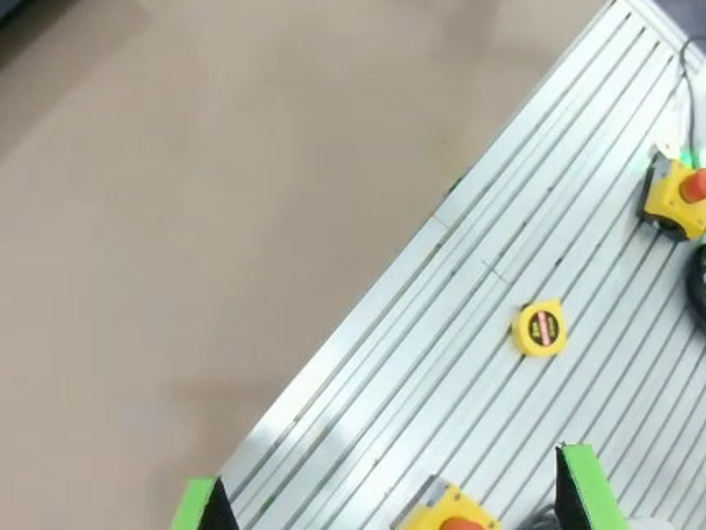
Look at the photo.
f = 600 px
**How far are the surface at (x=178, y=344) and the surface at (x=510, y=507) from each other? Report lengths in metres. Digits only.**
0.405

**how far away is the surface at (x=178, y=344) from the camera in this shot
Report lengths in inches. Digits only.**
17.0

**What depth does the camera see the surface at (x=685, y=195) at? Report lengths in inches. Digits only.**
25.4

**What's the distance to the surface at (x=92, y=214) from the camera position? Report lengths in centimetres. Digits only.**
43.3

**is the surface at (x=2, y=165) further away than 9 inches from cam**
Yes

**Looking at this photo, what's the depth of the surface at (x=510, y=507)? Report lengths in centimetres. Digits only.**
60.3

